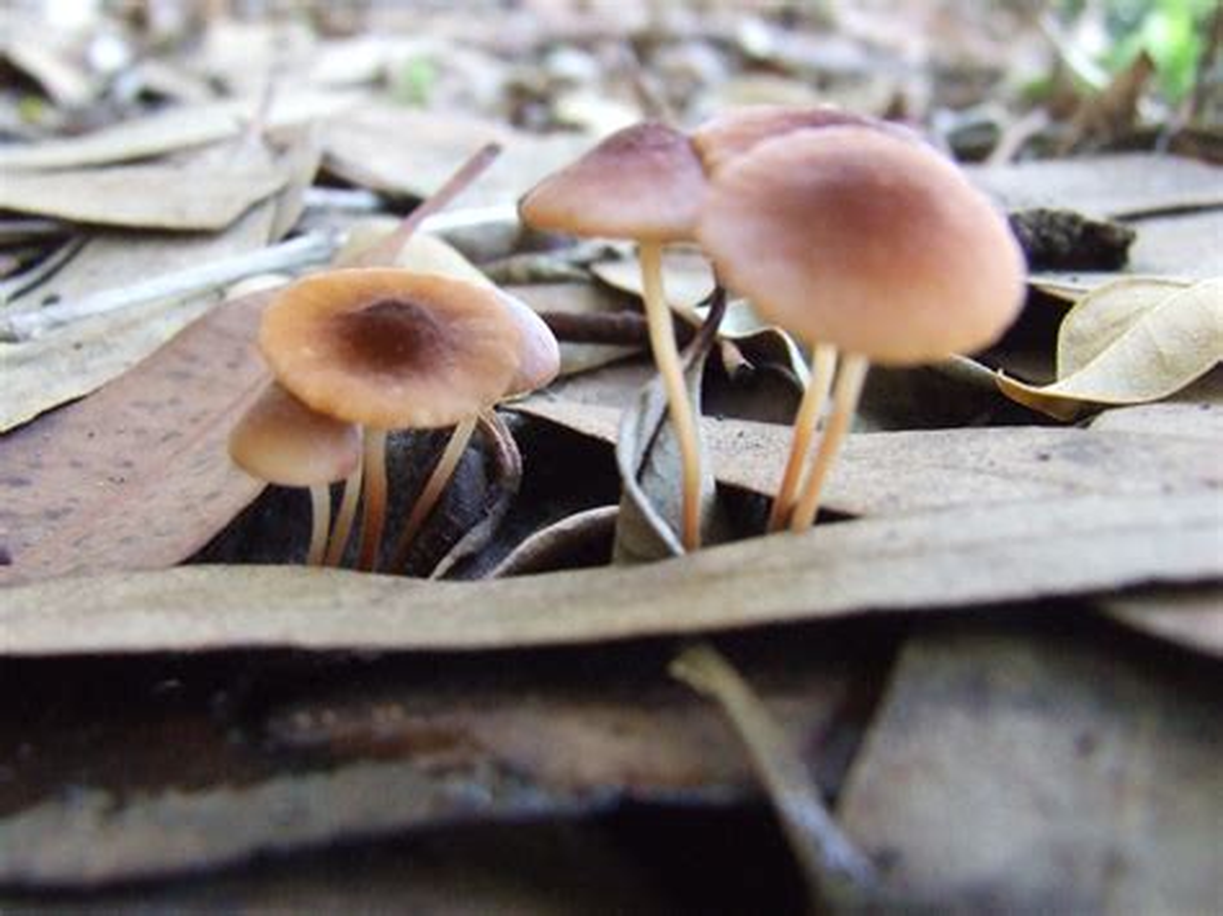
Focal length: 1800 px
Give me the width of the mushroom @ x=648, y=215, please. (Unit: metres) 0.012
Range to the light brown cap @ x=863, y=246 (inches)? 4.9
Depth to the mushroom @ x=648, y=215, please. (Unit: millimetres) 131
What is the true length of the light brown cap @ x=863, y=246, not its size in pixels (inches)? 0.9
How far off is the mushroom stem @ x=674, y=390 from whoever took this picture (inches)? 5.6
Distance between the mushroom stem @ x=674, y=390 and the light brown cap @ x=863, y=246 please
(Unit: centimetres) 2.3
